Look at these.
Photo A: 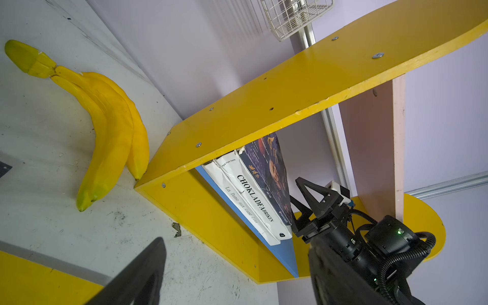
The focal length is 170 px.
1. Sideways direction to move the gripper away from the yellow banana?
right
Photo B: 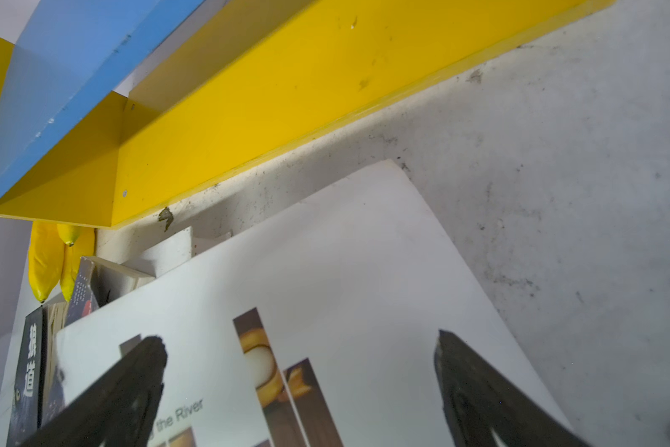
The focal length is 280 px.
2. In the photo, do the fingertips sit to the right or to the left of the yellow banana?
right
